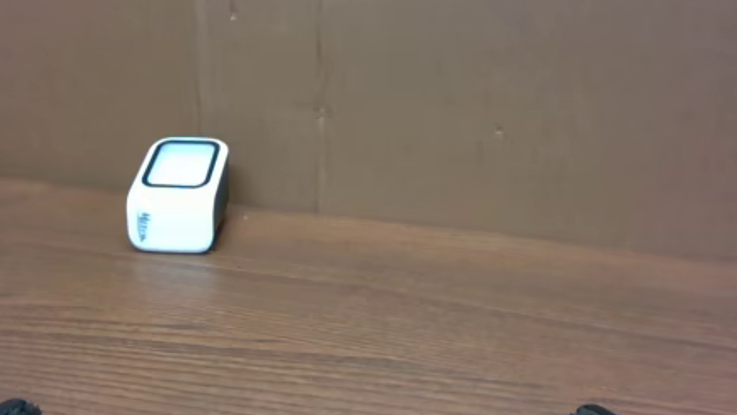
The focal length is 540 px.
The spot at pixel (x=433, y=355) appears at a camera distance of 41.9 centimeters.
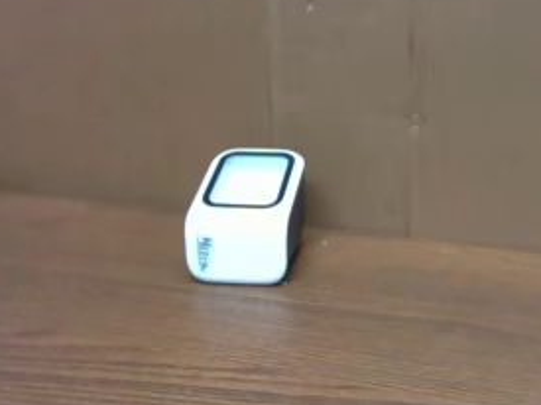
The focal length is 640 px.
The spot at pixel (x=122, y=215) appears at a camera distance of 76.5 centimeters.
